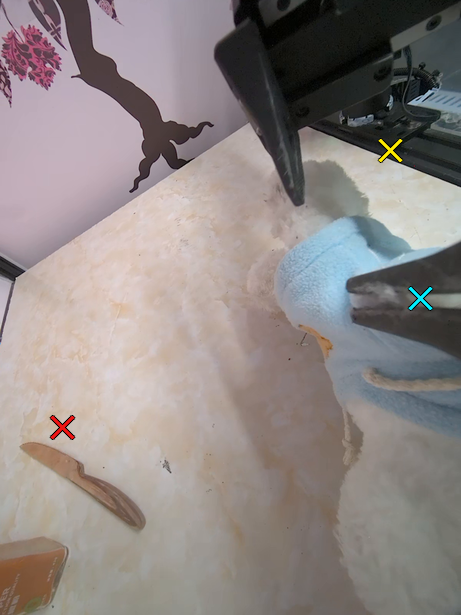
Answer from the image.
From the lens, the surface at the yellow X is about 370 mm away.
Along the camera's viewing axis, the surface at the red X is 336 mm out.
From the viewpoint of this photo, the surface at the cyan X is 65 mm away.
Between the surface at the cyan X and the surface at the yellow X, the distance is 410 mm.
